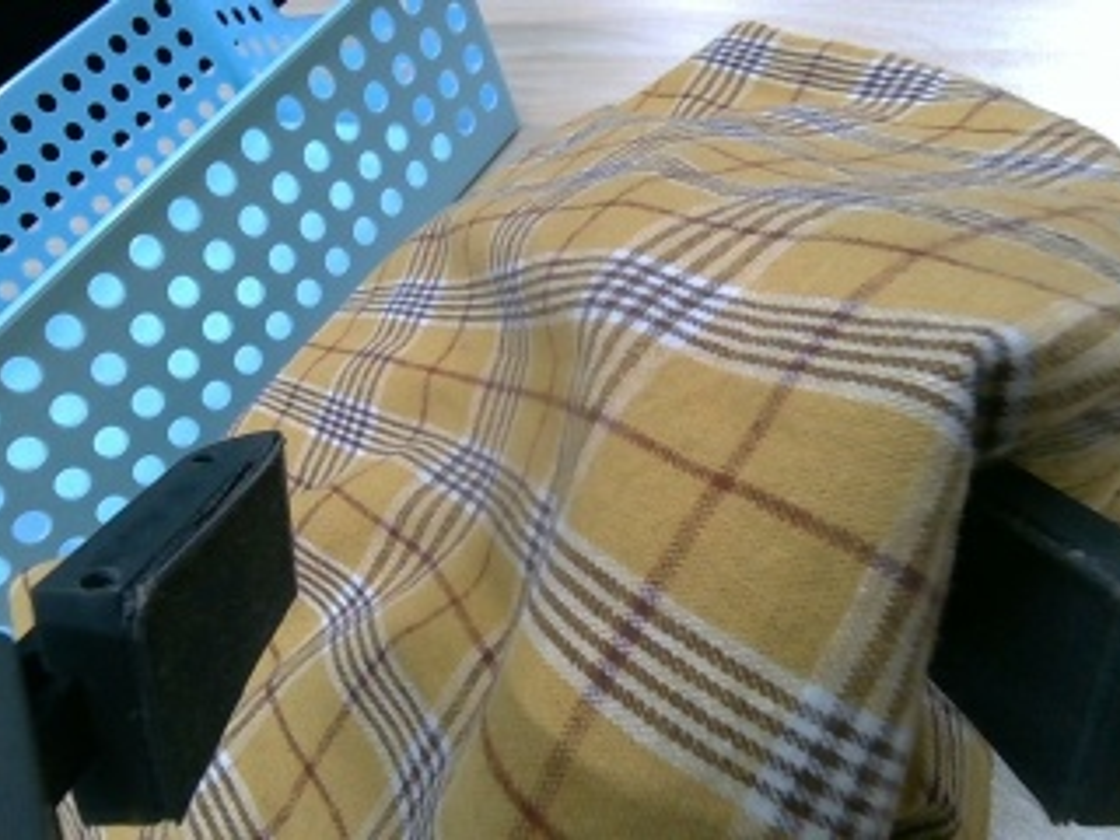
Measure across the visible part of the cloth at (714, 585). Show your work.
Actual span ≈ 14.9 cm
Edges: (361, 292), (935, 768)
Span in the image = sqrt((935 - 361)^2 + (768 - 292)^2) = 746 px
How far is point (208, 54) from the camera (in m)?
0.39
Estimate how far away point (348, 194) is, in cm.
25.3
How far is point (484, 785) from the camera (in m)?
0.07
